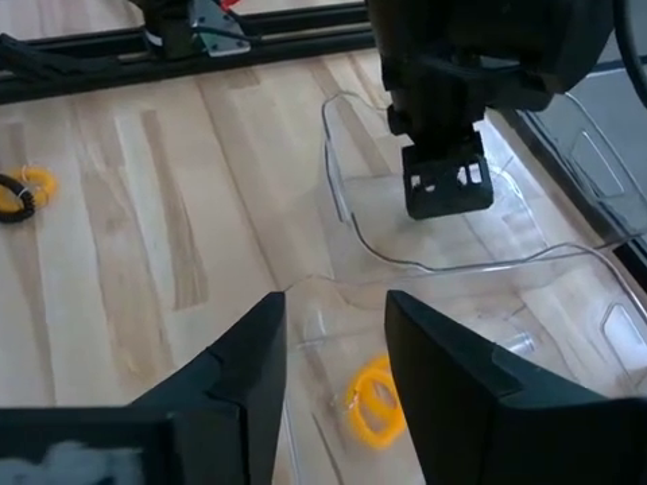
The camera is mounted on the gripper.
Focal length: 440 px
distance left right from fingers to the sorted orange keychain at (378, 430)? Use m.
Right 0.046m.
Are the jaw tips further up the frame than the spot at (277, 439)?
Yes.
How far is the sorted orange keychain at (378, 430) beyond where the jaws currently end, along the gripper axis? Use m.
Around 0.163m.
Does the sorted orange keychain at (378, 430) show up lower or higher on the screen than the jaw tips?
Lower.
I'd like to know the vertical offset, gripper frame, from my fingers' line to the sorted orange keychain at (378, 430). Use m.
Down 0.195m.
